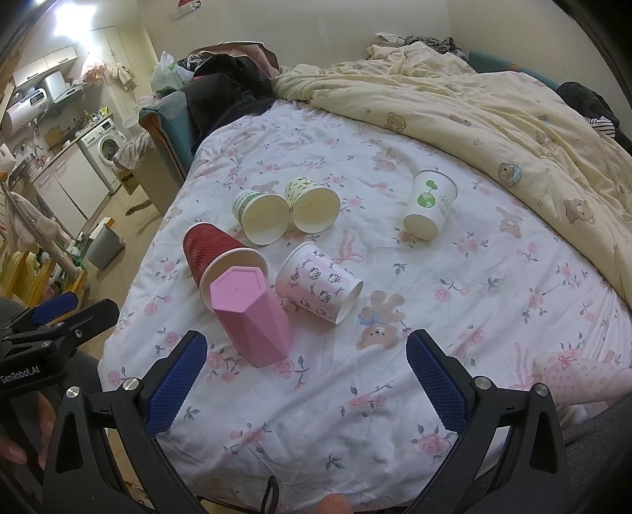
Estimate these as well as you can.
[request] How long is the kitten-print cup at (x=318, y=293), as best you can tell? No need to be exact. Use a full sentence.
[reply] The estimate for the length of the kitten-print cup at (x=318, y=293) is 88mm.
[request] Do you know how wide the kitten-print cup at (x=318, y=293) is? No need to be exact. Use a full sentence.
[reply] Side to side, the width of the kitten-print cup at (x=318, y=293) is about 56mm.
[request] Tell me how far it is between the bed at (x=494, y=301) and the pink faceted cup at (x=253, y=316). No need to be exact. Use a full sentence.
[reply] In the real scene, the bed and the pink faceted cup at (x=253, y=316) are separated by 264mm, point to point.
